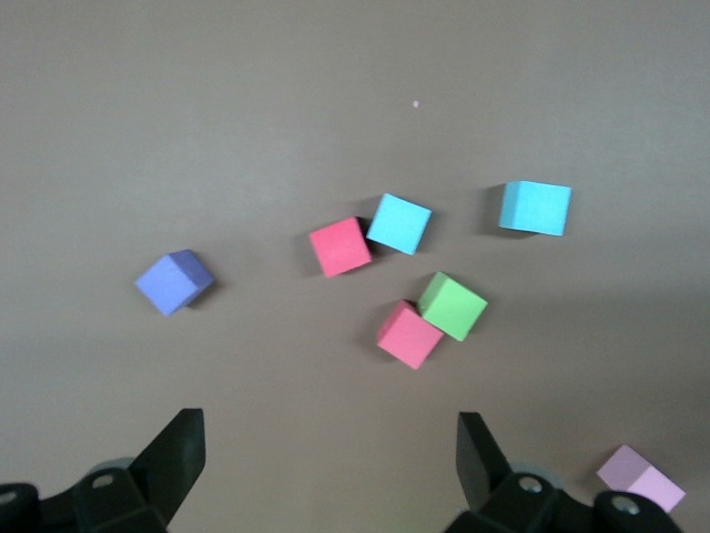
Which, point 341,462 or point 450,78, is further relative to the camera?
point 341,462

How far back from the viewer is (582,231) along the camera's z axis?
579 millimetres

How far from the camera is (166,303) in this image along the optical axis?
0.553m

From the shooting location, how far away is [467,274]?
59.4 cm

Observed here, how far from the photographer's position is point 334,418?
0.631 m

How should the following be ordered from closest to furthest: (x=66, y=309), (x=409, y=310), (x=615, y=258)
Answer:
(x=409, y=310) < (x=615, y=258) < (x=66, y=309)

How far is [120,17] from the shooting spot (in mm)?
559

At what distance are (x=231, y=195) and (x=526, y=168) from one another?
399 mm

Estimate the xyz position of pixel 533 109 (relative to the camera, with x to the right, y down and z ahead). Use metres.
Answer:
(0.228, -0.211, 0.558)

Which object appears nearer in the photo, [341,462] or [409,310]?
[409,310]

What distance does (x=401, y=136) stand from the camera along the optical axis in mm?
569

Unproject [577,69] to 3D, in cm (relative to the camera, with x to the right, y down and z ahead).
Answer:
(28.2, -26.0, 54.9)

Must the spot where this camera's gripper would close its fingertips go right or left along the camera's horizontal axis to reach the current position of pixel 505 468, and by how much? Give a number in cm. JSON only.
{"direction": "right", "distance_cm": 5.0}

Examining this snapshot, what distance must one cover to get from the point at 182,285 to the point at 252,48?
1.057 ft

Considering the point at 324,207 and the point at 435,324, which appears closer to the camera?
the point at 435,324

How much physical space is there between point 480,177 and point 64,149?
0.569 metres

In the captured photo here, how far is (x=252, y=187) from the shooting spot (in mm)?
585

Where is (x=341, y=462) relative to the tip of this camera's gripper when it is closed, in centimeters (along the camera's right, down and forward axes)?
(-1.6, 22.4, 47.7)

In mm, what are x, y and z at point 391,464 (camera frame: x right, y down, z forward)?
(49, 288, 639)

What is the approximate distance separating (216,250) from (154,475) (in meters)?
0.512

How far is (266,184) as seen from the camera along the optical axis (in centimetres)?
58.5

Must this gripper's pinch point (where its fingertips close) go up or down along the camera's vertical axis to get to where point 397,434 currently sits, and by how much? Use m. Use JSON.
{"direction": "down", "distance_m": 0.178}

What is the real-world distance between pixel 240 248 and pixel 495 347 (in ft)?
1.261

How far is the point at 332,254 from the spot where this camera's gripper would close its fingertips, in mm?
382

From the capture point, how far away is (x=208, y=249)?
1.969 feet

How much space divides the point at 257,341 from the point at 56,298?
0.987 ft

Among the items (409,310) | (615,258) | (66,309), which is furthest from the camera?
(66,309)
